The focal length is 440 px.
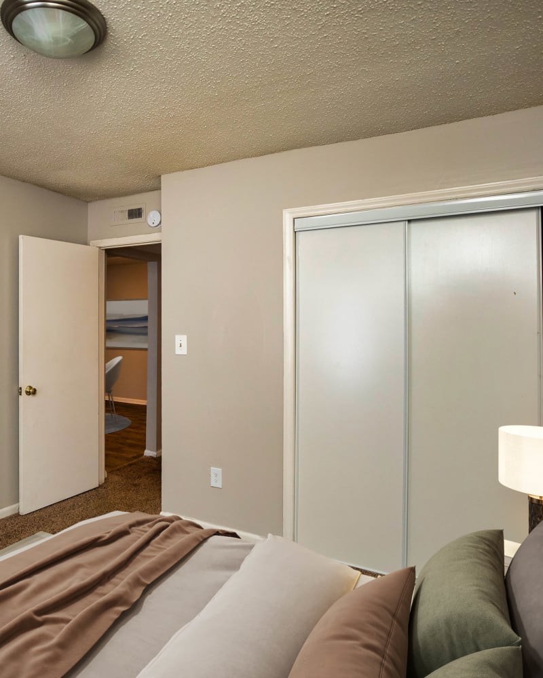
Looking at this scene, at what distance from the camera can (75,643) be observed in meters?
1.07

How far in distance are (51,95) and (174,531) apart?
2.00 metres

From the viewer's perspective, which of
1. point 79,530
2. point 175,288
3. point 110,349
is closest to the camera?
point 79,530

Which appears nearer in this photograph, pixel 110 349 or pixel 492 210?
pixel 492 210

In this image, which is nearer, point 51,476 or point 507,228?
point 507,228

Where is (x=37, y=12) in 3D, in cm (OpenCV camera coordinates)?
(-77, -108, 144)

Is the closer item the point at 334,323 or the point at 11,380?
the point at 334,323

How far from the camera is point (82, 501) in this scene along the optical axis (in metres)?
3.53

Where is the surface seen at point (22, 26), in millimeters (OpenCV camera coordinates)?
(-857, -1080, 1504)

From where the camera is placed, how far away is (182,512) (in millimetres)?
3074

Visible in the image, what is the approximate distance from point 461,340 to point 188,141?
74.9 inches

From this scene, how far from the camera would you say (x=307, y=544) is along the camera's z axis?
2.66 meters

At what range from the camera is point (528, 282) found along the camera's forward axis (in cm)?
218

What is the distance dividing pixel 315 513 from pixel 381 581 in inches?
63.1

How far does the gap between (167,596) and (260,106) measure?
2.09 m

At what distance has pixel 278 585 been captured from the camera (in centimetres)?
117

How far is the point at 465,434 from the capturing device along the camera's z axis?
2312 millimetres

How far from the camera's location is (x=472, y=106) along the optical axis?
2133 millimetres

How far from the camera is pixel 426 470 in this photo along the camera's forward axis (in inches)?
94.0

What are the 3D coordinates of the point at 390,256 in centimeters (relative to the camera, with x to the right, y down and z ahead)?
(67, -46, 246)

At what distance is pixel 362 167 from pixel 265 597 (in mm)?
2228

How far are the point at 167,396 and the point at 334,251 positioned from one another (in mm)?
1549

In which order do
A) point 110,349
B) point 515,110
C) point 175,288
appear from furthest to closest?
point 110,349 > point 175,288 > point 515,110
